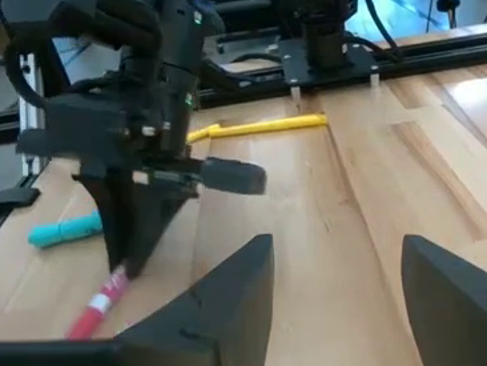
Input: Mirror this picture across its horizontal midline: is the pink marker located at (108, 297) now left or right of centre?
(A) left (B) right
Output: A
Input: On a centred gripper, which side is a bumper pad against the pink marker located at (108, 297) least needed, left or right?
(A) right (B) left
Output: A
